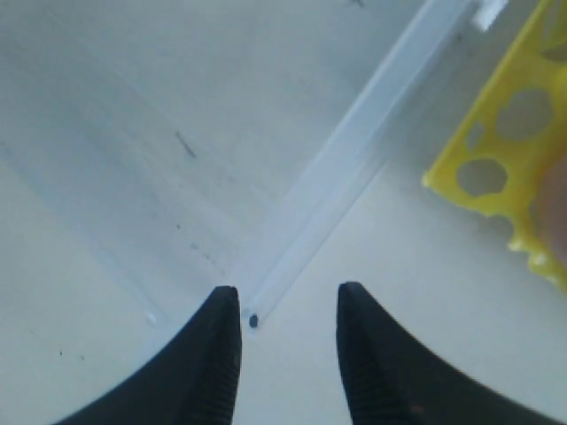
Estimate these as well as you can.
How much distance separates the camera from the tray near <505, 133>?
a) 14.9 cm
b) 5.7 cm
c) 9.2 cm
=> a
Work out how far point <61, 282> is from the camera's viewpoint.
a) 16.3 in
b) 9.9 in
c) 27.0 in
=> b
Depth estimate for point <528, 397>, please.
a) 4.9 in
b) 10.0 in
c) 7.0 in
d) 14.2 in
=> c
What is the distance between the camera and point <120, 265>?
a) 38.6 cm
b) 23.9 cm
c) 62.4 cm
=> b
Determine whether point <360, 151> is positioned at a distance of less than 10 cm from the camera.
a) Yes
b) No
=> b
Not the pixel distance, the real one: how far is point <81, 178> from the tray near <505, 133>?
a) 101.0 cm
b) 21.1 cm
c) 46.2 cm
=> b
